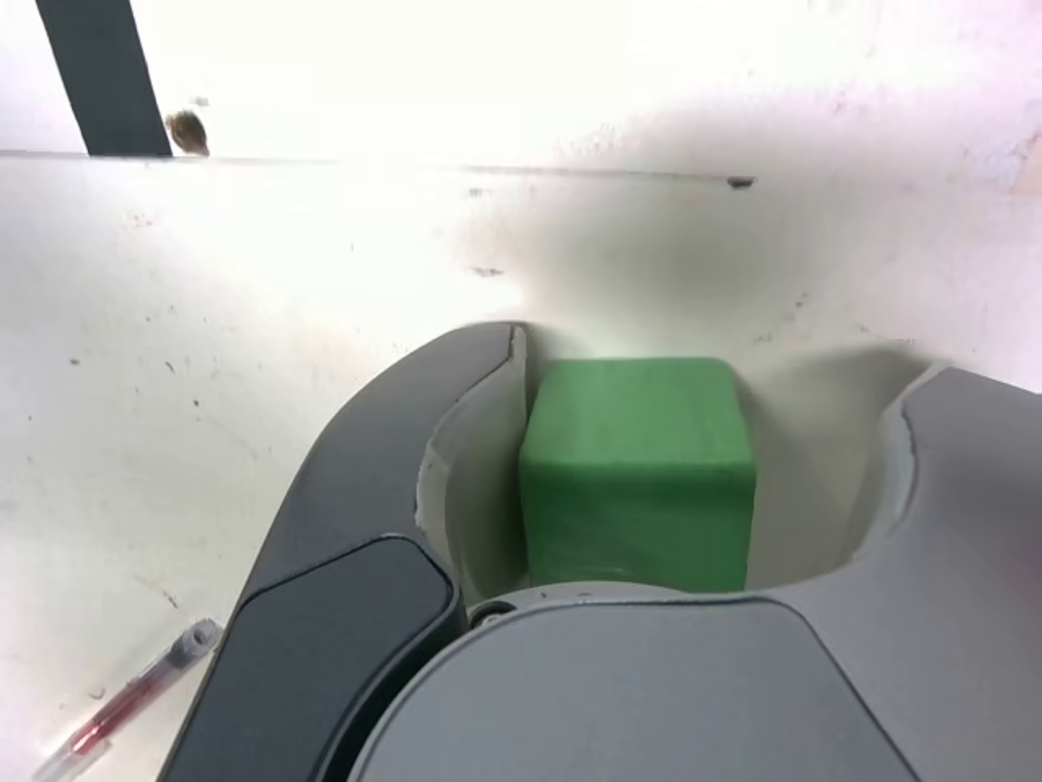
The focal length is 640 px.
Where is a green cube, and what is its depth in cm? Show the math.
Pixel: (639, 471)
Edges: (520, 475), (756, 475)
Span in the image = 756 - 520 = 236 px
Physical span ~ 4.0 cm
Distance = focal length * physical span / span in the image = 640 * 4.0 / 236 = 10.8 cm
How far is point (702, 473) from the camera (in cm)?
10.6
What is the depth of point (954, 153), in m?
0.111
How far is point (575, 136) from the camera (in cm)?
11.9
